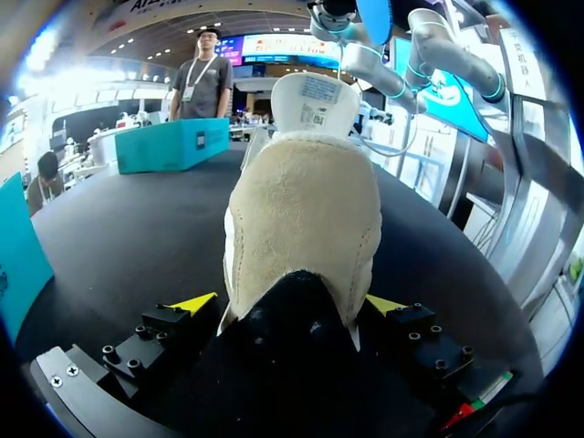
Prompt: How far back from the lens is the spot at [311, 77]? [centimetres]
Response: ~13.5 centimetres

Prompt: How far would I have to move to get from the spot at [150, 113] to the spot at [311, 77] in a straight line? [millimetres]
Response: ~6681 millimetres

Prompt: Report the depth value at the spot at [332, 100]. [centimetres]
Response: ~14.5 centimetres

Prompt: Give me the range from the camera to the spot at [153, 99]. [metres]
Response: ~4.179 metres

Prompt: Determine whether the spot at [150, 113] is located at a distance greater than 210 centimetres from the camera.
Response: yes

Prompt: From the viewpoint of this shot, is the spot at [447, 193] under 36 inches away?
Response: no

